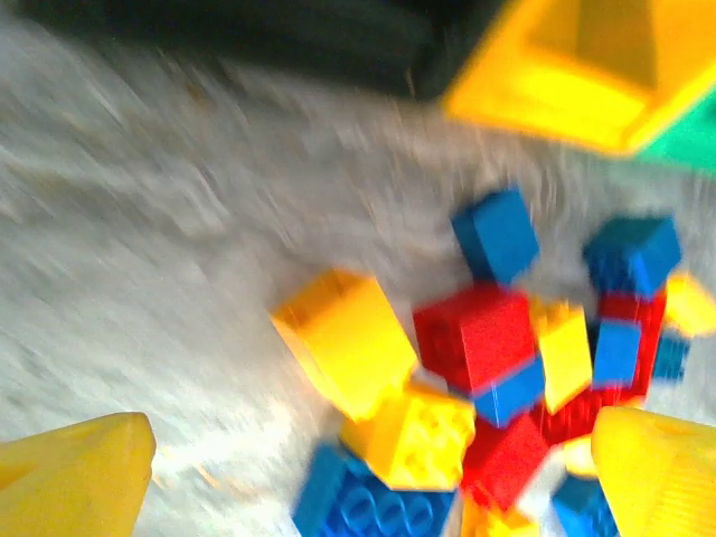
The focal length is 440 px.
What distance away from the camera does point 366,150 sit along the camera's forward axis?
175mm

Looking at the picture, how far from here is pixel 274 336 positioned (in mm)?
164

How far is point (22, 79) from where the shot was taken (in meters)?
0.119

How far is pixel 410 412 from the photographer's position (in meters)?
0.151

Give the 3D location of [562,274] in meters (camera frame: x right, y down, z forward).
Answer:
(0.112, 0.003, 0.247)

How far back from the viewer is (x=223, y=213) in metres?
0.150

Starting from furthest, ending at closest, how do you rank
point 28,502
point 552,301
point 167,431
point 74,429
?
point 552,301, point 167,431, point 74,429, point 28,502

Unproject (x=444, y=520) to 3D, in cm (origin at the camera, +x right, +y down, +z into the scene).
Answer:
(3.5, 10.9, 18.8)

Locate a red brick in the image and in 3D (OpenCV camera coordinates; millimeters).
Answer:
(476, 333), at (44, 25, 173)

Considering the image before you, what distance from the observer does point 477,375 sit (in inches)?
6.89

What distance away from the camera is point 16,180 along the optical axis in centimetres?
12.1

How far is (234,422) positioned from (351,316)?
0.061 meters

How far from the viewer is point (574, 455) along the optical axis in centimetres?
26.3

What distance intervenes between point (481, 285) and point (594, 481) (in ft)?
0.511

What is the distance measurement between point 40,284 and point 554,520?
11.66 inches

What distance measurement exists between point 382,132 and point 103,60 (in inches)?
3.86

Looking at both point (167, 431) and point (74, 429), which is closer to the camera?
point (74, 429)

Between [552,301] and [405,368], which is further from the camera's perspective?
[552,301]

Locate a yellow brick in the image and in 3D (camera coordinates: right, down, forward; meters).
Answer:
[347,341], at (-0.005, 0.024, 0.144)
